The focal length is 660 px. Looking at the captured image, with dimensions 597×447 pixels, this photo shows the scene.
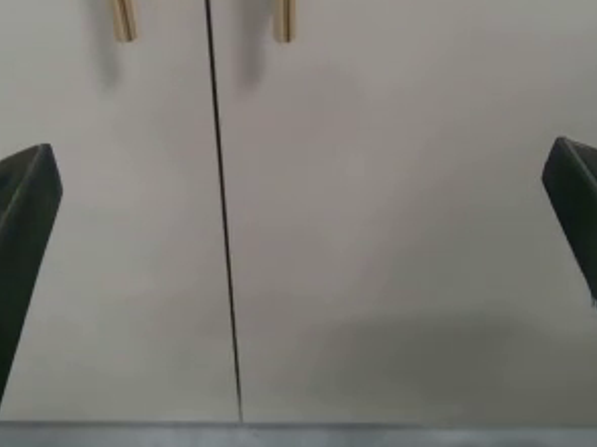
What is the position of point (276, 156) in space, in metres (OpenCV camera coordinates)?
(-0.015, -0.044, 0.427)

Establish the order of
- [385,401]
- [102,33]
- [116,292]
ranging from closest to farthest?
[102,33] → [116,292] → [385,401]

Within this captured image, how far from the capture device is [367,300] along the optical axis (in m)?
0.548

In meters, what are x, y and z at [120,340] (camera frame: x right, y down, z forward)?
(-0.157, 0.103, 0.575)

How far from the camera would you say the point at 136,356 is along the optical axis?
23.46 inches

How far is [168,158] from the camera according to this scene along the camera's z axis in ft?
1.388

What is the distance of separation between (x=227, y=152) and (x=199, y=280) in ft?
0.445

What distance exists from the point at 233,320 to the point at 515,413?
1.084 feet

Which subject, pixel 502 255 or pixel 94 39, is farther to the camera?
pixel 502 255

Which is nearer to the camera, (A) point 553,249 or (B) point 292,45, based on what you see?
(B) point 292,45

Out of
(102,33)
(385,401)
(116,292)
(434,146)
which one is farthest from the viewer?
(385,401)

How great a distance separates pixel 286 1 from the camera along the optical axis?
1.074ft

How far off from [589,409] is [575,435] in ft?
0.511

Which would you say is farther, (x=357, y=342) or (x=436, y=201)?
(x=357, y=342)

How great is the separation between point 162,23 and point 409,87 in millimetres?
149

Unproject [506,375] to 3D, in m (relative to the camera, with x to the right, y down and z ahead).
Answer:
(0.198, 0.144, 0.647)

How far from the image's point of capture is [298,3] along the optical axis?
34.7 cm

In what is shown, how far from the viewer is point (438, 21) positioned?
360mm

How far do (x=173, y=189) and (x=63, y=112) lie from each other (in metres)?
0.090

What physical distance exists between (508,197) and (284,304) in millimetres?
197

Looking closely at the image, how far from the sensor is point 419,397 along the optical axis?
2.207ft

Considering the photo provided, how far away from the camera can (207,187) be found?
0.443m

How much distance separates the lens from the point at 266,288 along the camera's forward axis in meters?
0.530
